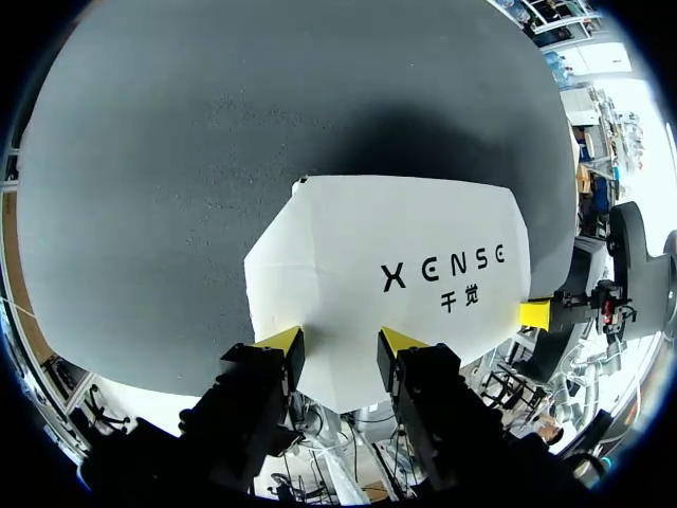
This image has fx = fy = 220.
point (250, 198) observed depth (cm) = 15
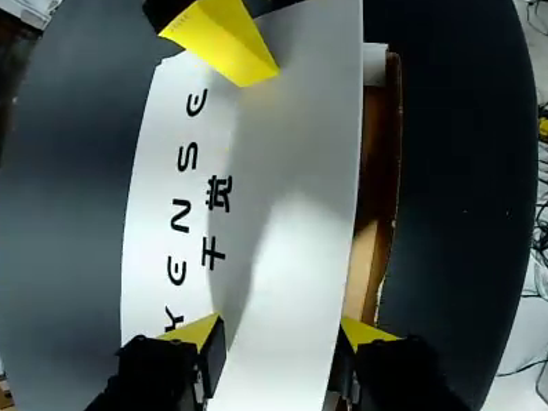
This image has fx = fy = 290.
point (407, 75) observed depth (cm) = 15
